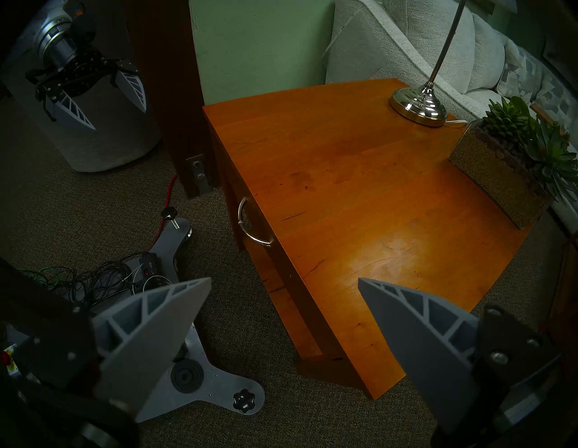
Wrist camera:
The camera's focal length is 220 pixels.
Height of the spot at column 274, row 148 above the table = 0.0 inches.
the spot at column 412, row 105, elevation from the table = 1.1 inches.
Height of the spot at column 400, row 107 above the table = 0.6 inches.
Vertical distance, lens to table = 9.4 inches.
